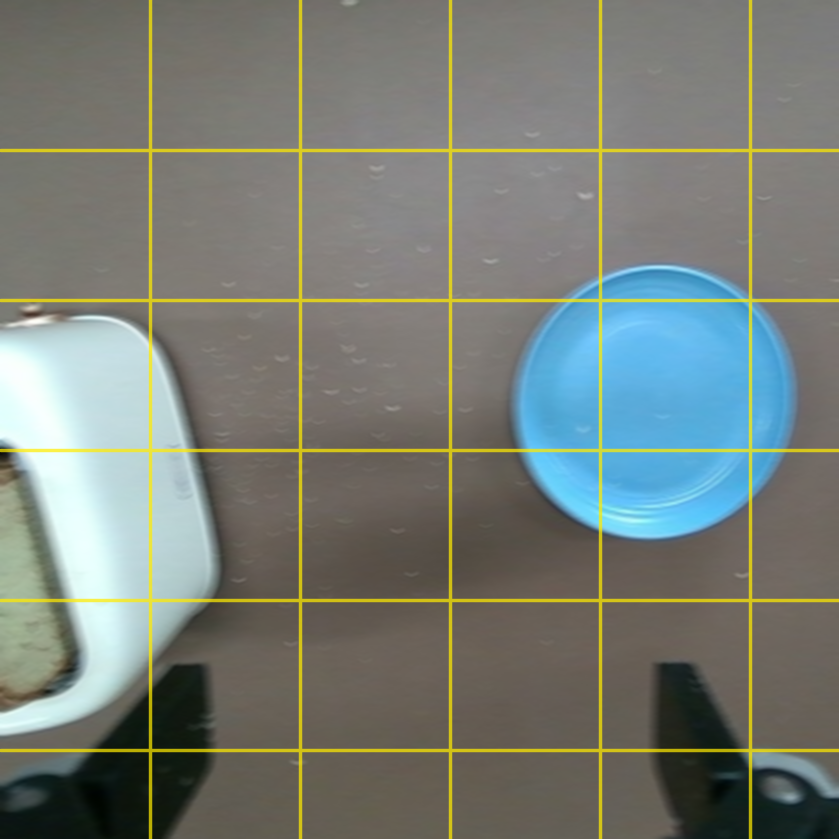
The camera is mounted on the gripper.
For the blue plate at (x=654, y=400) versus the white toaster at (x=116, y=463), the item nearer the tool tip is the white toaster.
